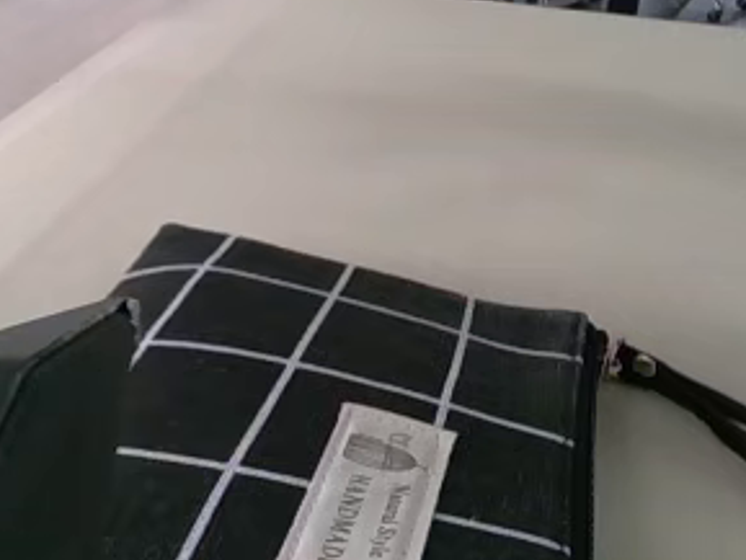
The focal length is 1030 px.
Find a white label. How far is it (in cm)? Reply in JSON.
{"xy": [362, 501], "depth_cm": 20.9}
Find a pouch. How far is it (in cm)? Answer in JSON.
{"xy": [264, 548], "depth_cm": 19.5}
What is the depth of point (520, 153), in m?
0.427
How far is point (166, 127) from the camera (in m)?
0.419
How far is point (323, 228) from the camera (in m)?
0.350
